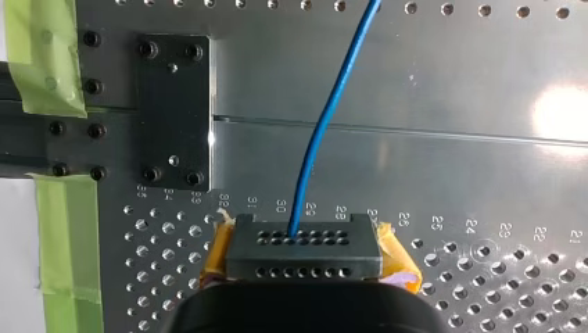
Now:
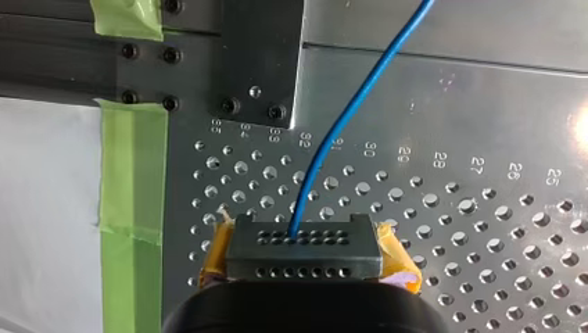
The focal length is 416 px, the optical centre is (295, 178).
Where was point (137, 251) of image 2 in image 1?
[79, 310]
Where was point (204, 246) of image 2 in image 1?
[141, 302]
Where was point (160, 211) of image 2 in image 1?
[96, 272]
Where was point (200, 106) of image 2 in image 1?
[125, 174]
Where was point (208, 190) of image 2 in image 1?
[140, 250]
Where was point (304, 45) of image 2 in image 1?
[216, 117]
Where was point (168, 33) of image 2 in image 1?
[91, 111]
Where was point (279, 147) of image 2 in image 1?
[201, 208]
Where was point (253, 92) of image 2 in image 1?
[172, 161]
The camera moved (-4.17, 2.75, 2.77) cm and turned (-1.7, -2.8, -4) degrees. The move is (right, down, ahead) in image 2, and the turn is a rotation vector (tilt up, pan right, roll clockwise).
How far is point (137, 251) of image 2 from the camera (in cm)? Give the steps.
Same point in image 1: (79, 310)
Lens distortion: small
With the camera's turn undone = (79, 310) rotated by (1.7, 2.8, 4) degrees = (98, 279)
Shift in x = 98 - 137 = -39 px
Pixels from centre = 98 - 295 = -197 px
Depth = (focal length · move right - pixels from centre · move ahead) / shift = (416 · (-4.17) - (-197) · 2.77) / (-39) = (-1734.72 - (-545.69)) / (-39) = -1189.03 / (-39) = 30.5 cm
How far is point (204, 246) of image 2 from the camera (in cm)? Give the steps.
Same point in image 1: (141, 302)
Lens distortion: small
With the camera's turn undone = (141, 302) rotated by (1.7, 2.8, 4) degrees = (157, 277)
Shift in x = 157 - 204 = -47 px
Pixels from centre = 157 - 295 = -138 px
Depth = (focal length · move right - pixels from centre · move ahead) / shift = (416 · (-4.17) - (-138) · 2.77) / (-47) = (-1734.72 - (-382.26)) / (-47) = -1352.46 / (-47) = 28.8 cm
